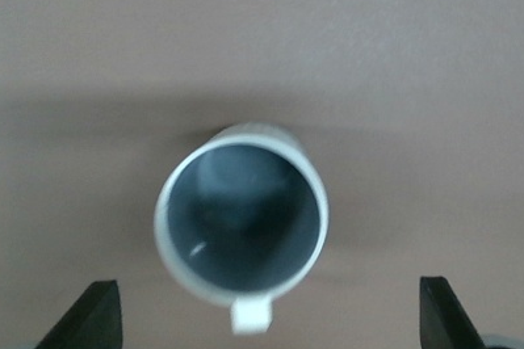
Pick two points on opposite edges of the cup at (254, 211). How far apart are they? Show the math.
Real size ~ 9.1 cm
Opposite edges: (185, 288), (305, 156)
Size in the image = sqrt((305 - 185)**2 + (288 - 156)**2) = 178 px
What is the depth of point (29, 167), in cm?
33.5
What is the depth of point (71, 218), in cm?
33.9
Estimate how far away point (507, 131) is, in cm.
34.6
